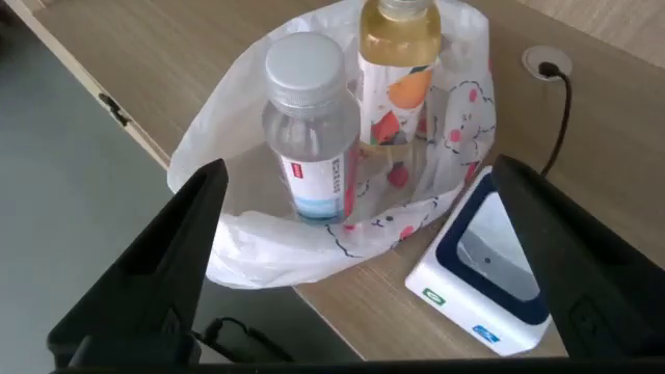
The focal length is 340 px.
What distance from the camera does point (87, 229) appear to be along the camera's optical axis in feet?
2.933

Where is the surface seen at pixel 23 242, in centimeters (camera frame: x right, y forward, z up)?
(-80.6, 87.8, -15.3)

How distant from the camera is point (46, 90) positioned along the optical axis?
1.154 metres

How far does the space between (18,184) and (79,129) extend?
0.742 feet

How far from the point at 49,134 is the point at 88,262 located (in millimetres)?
498

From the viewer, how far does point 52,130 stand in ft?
3.497

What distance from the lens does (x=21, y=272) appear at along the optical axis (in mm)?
837

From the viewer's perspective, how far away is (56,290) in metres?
0.813

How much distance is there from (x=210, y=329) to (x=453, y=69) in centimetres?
72.8

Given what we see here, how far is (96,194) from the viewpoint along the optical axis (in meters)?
0.945

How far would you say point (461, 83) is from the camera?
0.324 meters

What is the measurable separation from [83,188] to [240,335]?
633 millimetres

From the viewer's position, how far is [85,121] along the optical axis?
1.080 meters

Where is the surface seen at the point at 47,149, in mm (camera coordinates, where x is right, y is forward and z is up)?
(-871, 1029, 108)

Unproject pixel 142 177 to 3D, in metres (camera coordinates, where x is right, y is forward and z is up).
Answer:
(-0.542, 0.972, 0.021)

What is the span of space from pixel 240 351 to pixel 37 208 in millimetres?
709

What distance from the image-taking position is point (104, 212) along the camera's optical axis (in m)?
0.916

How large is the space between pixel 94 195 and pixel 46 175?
18.3 cm
